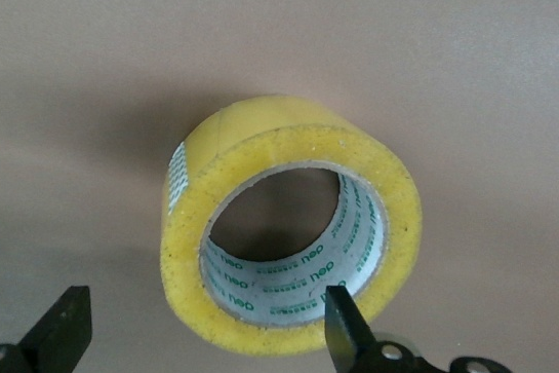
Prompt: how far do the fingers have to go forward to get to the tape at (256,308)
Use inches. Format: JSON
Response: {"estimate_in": 0.4}

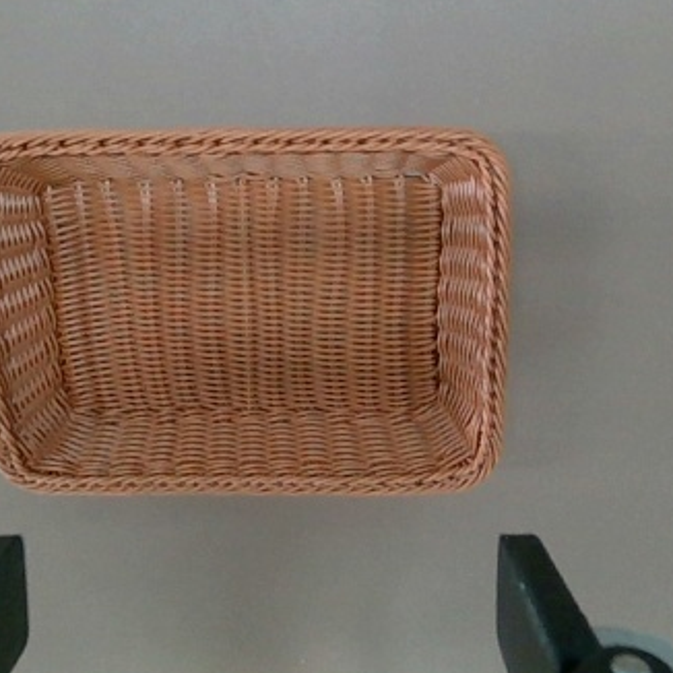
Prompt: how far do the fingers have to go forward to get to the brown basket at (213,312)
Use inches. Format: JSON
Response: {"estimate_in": 15.7}

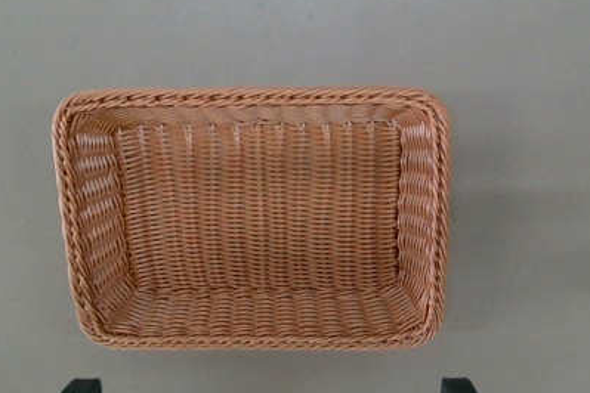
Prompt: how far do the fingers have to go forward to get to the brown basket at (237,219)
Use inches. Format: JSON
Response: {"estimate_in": 15.7}

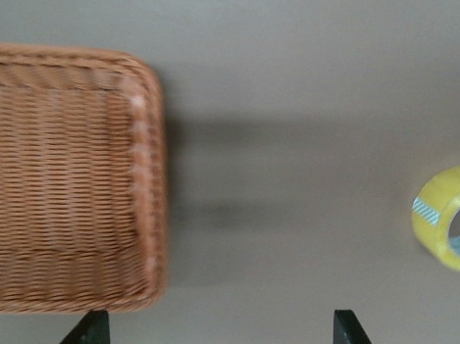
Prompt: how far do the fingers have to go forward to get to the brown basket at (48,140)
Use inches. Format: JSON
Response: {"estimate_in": 8.0}

